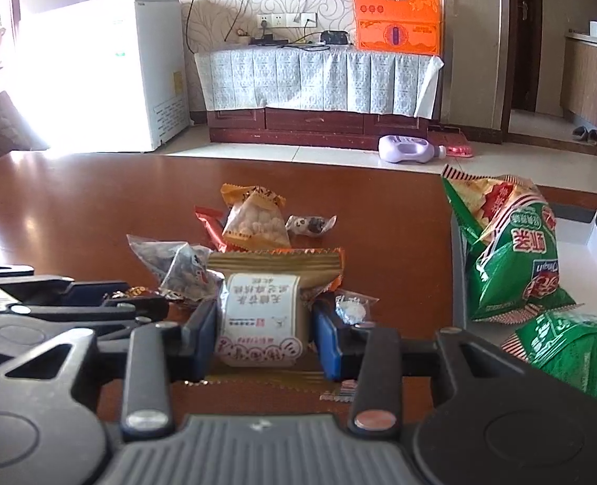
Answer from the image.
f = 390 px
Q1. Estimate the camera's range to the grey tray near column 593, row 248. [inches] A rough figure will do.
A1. about 13 inches

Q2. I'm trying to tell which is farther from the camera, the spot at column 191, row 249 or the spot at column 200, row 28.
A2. the spot at column 200, row 28

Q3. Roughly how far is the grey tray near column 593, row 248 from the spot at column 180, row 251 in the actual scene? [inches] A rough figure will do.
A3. about 16 inches

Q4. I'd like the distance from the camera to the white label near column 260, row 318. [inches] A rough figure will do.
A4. about 5 inches

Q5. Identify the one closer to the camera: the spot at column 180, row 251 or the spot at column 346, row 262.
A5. the spot at column 180, row 251

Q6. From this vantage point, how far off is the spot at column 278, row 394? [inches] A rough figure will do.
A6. about 9 inches

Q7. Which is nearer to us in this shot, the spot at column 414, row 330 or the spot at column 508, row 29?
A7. the spot at column 414, row 330

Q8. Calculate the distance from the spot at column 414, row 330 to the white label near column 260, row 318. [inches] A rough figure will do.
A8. about 7 inches

